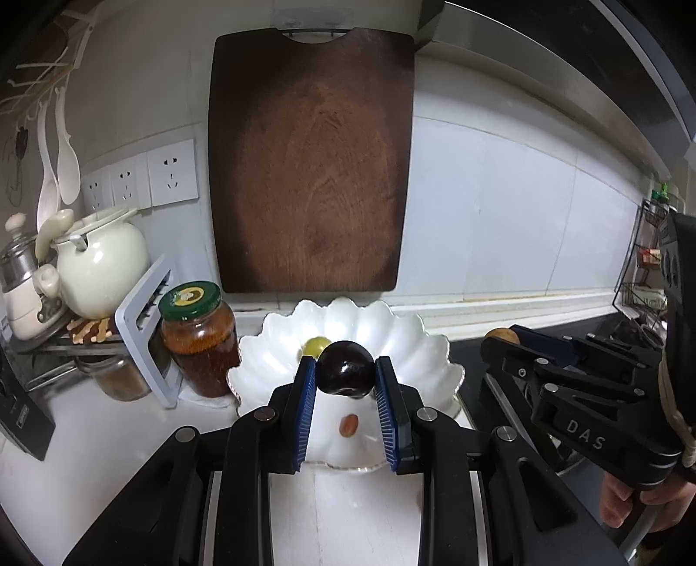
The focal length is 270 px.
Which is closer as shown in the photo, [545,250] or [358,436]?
[358,436]

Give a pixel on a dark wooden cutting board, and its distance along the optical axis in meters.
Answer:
(311, 166), 0.308 meters

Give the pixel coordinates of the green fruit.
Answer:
(314, 345)

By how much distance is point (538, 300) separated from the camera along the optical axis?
493 mm

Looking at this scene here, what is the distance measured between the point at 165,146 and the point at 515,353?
459 millimetres

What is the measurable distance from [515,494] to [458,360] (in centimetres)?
39.4

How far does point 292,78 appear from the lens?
9.63 inches

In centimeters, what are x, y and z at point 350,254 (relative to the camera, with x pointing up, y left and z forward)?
(5.9, -0.8, 37.2)

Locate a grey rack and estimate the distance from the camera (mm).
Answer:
(144,331), 248 mm

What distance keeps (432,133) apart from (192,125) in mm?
342

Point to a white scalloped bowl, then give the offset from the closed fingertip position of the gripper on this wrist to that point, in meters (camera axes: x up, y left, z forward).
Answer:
(418, 344), offset (-0.037, -0.109, 0.249)

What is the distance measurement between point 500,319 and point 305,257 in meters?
0.421

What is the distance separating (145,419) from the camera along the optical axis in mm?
271

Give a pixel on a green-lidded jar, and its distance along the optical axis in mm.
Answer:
(198,338), 272 mm

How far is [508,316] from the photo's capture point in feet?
1.632

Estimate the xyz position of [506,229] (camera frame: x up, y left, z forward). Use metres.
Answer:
(0.120, -0.293, 0.411)

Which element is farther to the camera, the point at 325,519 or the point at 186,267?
the point at 186,267

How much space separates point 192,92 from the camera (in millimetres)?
246

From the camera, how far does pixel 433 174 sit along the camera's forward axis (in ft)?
1.158

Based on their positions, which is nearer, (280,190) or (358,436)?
(358,436)

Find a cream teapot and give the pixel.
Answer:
(102, 266)

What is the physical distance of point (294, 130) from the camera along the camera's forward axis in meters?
0.282

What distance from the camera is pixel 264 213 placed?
332 mm
